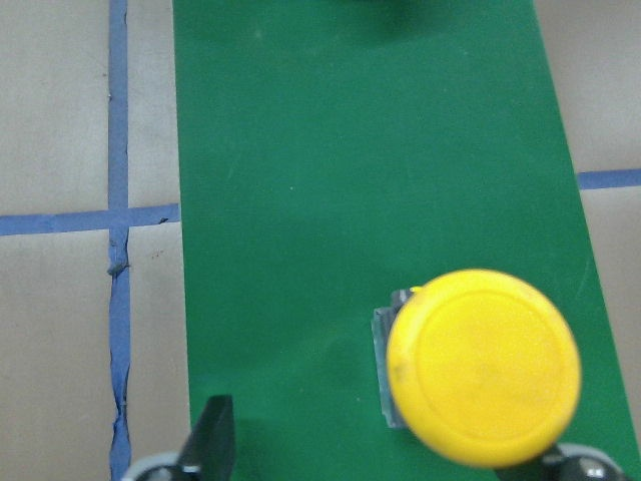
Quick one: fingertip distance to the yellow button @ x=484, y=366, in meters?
around 0.061 meters

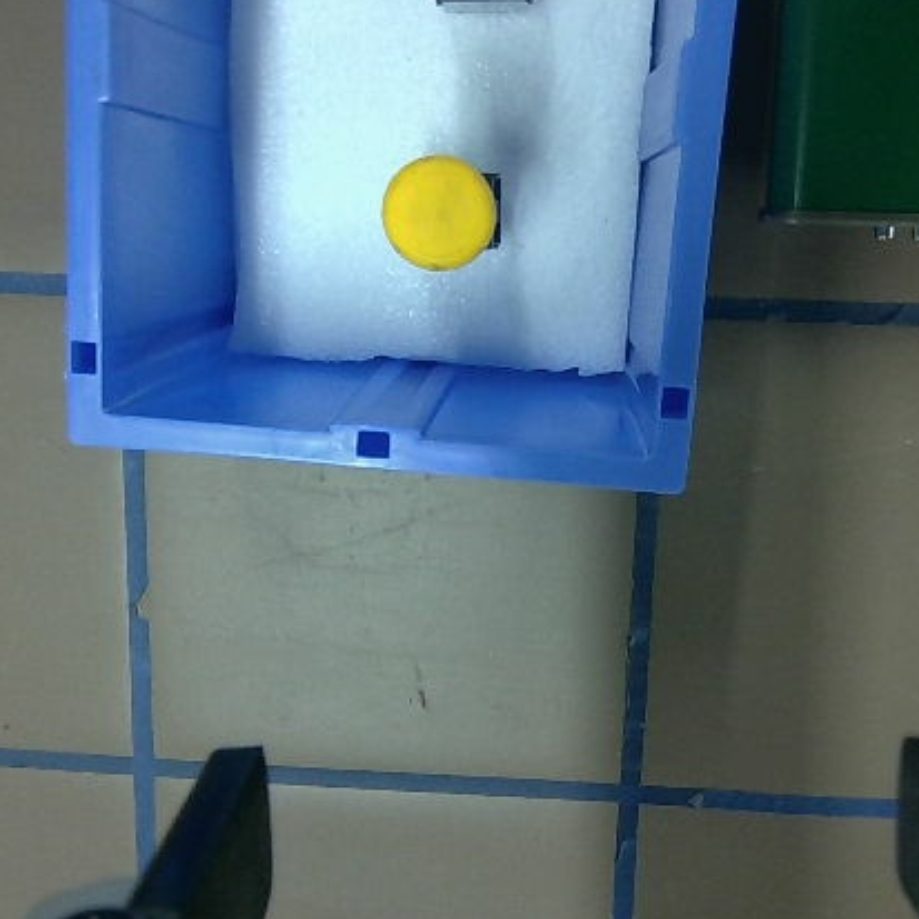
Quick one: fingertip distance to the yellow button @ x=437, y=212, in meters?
around 0.222 meters

